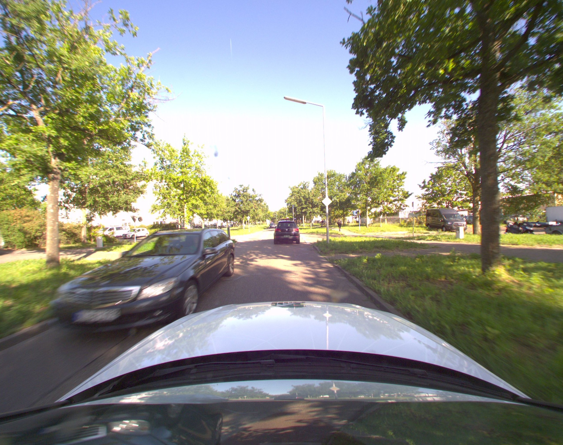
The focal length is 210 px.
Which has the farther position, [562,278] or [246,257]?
[246,257]

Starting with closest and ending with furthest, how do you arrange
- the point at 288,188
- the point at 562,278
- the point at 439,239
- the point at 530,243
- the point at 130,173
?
the point at 562,278 → the point at 530,243 → the point at 439,239 → the point at 130,173 → the point at 288,188

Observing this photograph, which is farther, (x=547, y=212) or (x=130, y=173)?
(x=547, y=212)

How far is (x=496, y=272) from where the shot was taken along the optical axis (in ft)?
13.6

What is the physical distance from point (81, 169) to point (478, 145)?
12089 millimetres

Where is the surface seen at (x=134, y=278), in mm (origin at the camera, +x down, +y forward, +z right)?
(925, 3477, -2486)

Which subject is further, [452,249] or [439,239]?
[439,239]

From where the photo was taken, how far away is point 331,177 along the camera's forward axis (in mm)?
52140

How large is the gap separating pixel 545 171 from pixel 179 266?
1570cm

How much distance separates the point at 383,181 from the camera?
94.2ft

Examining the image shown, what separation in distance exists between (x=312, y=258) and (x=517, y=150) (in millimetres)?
11413

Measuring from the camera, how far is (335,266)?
7239mm

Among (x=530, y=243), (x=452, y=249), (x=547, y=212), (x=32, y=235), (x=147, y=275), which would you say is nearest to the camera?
(x=147, y=275)

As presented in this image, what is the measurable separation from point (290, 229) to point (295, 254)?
13.5 ft

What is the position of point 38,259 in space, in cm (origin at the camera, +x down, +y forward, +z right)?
(172, 967, -1131)

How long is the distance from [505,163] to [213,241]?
14664mm

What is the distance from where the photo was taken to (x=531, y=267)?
4849 millimetres

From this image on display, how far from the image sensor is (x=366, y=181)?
94.1 feet

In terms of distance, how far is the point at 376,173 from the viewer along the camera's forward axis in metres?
28.7

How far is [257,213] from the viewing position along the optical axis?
174 ft

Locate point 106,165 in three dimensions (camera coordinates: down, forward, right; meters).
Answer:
(-2.14, 8.25, -7.00)

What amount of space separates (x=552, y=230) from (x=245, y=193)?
38049mm

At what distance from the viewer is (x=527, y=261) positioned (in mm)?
5619
